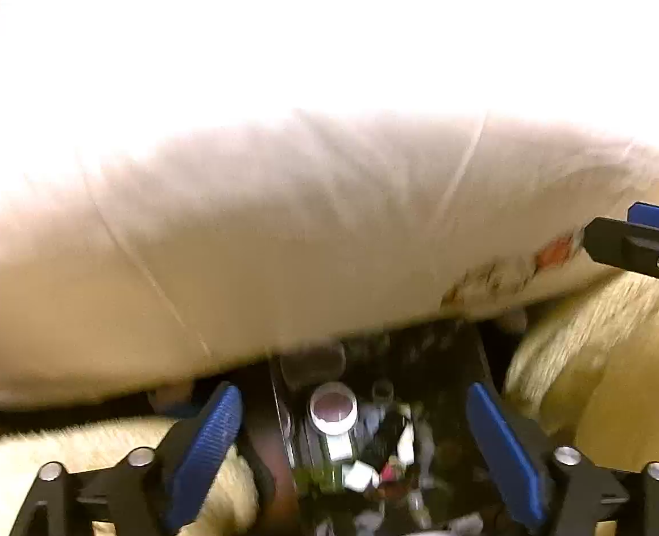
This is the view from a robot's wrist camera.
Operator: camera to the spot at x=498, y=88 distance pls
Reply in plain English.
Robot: Maybe 0.109 metres.
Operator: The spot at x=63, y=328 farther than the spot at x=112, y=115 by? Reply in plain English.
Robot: I'd say 0.057 metres.
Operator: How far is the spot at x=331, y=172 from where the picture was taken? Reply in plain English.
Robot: About 0.115 metres.
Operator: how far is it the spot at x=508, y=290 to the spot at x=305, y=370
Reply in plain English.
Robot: 0.281 metres or so.
